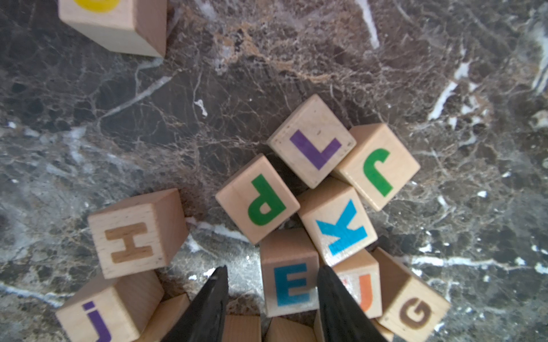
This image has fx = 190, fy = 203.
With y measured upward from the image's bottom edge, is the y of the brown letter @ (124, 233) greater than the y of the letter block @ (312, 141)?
No

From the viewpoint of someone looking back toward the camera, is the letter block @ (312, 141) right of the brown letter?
No

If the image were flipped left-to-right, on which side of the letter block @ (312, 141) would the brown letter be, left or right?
Right

